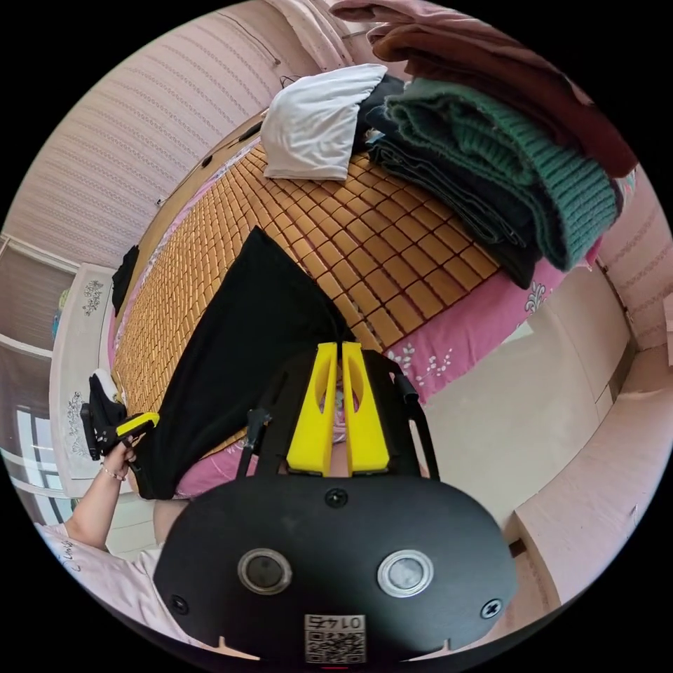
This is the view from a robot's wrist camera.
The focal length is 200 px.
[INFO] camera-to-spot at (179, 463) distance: 27.1 centimetres.
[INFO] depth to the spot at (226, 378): 24.9 centimetres.
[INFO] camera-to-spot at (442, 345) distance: 16.5 centimetres.
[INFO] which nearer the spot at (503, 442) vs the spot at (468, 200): The spot at (468, 200).
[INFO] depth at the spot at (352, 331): 19.2 centimetres.
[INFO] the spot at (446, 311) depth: 16.2 centimetres.
